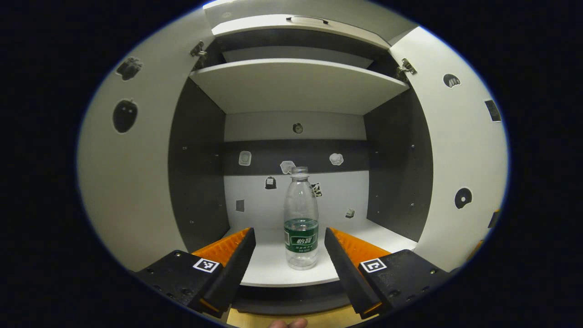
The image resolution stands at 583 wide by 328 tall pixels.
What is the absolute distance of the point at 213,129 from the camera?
0.35 m

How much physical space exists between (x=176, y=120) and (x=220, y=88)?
0.500 ft

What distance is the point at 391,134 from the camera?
0.33 m

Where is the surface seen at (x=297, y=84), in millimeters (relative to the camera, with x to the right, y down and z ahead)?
(17, -216, 288)

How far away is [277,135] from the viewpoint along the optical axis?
44.4 cm

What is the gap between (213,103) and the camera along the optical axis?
332 mm

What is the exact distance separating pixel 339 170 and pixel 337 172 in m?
0.01

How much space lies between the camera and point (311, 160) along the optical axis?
449 millimetres

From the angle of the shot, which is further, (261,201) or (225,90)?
(261,201)

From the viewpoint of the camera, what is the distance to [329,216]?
45.5cm

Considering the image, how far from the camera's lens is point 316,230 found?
8.88 inches

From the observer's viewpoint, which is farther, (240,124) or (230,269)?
(240,124)

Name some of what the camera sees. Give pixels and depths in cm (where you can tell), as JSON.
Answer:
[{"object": "dark block", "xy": [180, 275]}, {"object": "cabinet", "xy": [296, 86], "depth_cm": 30.1}, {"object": "square black-and-white marker", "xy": [206, 264], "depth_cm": 5.9}]

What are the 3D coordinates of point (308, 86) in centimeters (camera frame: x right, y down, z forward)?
(4.4, -21.7, 30.0)

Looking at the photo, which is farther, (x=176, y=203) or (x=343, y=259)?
(x=176, y=203)

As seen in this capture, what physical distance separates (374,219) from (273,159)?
418 millimetres

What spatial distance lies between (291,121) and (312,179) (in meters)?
0.22

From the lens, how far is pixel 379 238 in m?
0.30
